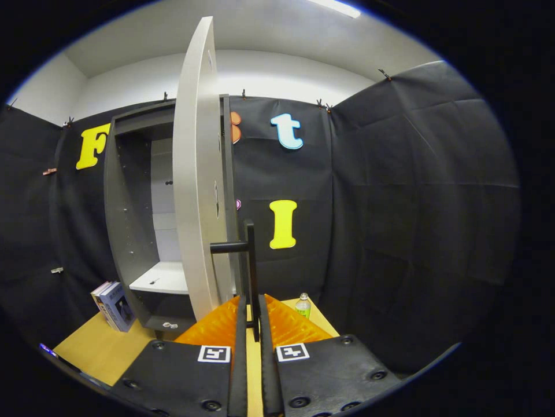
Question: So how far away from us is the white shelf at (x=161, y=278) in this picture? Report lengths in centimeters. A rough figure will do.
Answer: 18 cm.

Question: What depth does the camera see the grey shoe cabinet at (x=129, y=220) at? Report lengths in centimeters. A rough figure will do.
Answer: 18 cm.

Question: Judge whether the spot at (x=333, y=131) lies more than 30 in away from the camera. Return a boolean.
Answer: False

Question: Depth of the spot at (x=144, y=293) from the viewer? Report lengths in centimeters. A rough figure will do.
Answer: 18 cm.

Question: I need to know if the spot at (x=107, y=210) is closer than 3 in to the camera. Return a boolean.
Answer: False

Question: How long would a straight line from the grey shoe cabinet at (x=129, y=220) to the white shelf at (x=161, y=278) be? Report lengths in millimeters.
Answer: 91 mm.

